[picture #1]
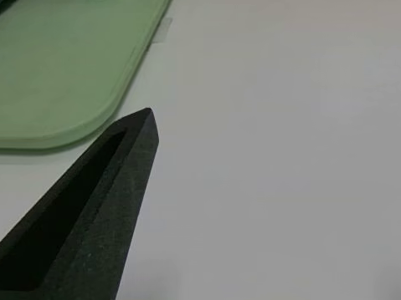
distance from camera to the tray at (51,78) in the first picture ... 13.3 inches
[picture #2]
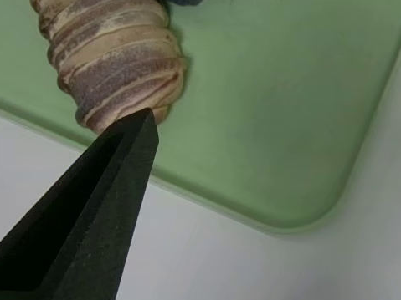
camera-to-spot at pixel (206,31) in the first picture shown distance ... 14.2 inches
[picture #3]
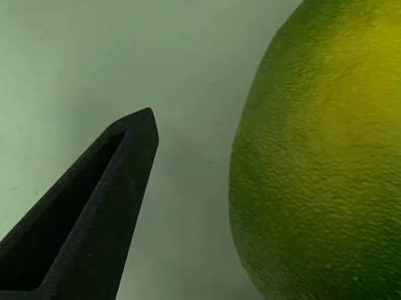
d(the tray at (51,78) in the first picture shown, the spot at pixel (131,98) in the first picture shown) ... 2.0 inches
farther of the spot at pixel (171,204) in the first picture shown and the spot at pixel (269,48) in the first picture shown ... The spot at pixel (269,48) in the first picture shown
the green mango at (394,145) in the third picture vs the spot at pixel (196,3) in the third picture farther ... The spot at pixel (196,3) in the third picture
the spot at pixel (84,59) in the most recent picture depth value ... 6.3 inches
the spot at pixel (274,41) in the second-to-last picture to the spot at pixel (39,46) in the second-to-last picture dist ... 5.9 inches
